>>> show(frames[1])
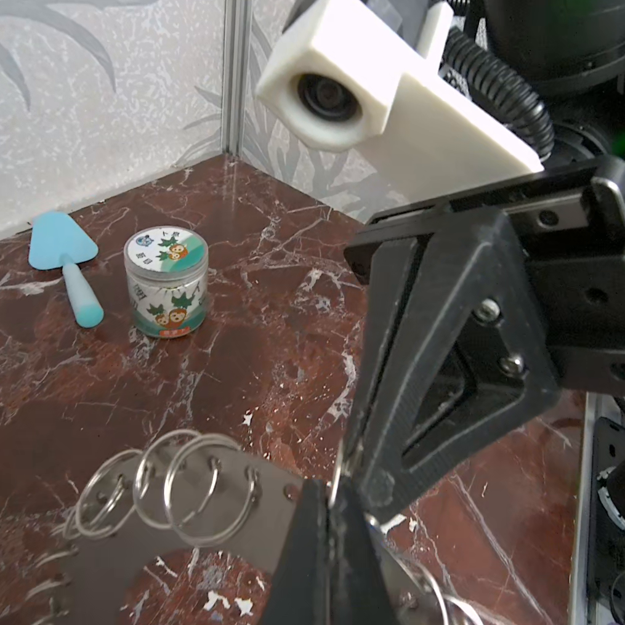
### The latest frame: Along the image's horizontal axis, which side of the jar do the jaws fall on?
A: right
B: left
A

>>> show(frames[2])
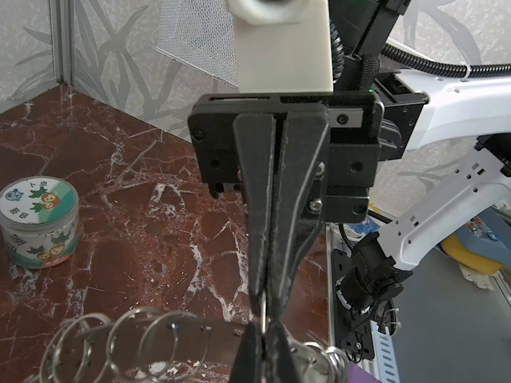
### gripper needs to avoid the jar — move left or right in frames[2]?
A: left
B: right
B

